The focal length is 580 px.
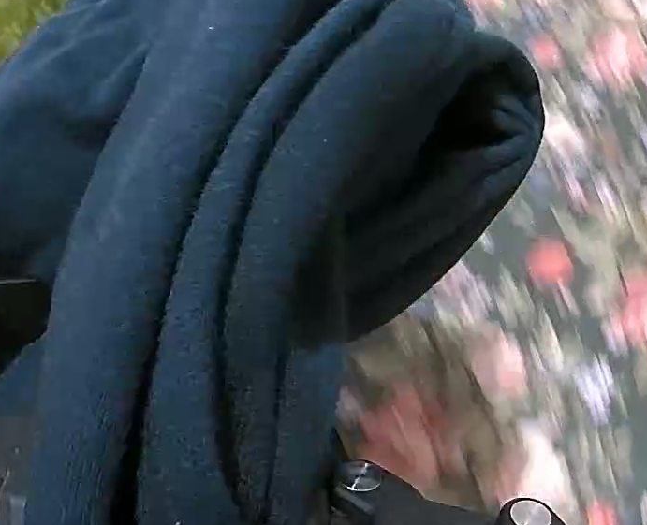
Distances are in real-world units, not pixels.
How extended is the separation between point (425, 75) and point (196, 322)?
0.178 feet

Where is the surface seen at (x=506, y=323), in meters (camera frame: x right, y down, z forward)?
(0.109, 0.035, 0.328)

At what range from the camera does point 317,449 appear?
0.279 ft

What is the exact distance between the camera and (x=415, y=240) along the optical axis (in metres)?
0.113

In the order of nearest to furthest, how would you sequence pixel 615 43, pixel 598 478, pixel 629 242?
pixel 598 478, pixel 629 242, pixel 615 43

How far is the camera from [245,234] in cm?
8.1

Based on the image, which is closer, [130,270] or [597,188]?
[130,270]

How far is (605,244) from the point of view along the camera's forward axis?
33.9 centimetres

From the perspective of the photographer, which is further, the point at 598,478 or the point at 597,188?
the point at 597,188

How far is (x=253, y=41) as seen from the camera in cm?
8.9

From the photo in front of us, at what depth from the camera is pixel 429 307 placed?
345 millimetres

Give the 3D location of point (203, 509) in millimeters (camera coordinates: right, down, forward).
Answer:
(-14, 33, 71)

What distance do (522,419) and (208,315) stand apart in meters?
0.254

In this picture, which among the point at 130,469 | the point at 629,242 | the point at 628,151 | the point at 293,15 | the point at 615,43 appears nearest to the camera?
the point at 130,469

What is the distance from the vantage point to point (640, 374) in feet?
0.917

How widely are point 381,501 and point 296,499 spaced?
0.012 meters

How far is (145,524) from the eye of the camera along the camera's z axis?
69 millimetres

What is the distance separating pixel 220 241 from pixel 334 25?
0.135 ft

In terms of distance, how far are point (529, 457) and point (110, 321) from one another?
0.839ft

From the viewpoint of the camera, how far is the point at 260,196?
83 millimetres

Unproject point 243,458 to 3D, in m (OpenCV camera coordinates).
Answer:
(-0.010, 0.028, 0.079)

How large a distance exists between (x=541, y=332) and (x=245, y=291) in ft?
0.910
